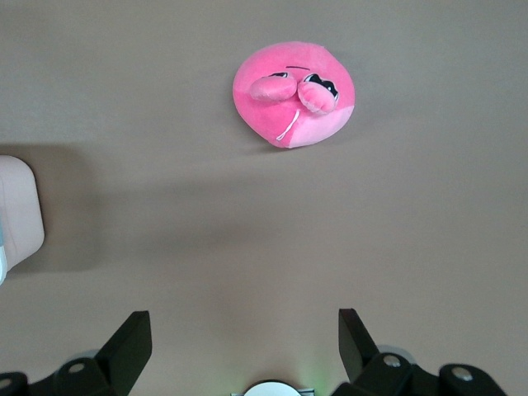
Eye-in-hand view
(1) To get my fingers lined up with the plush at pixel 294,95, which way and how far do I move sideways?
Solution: 51 millimeters to the right
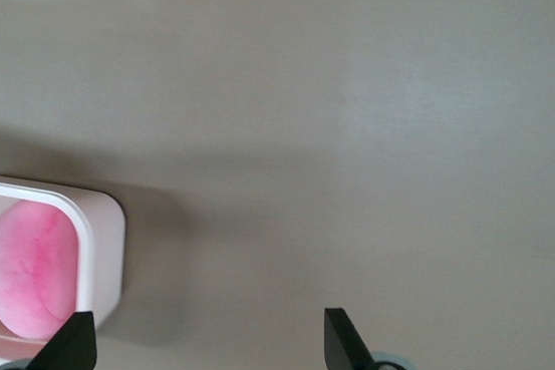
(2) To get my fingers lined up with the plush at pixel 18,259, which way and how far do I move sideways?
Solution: 253 millimeters to the left
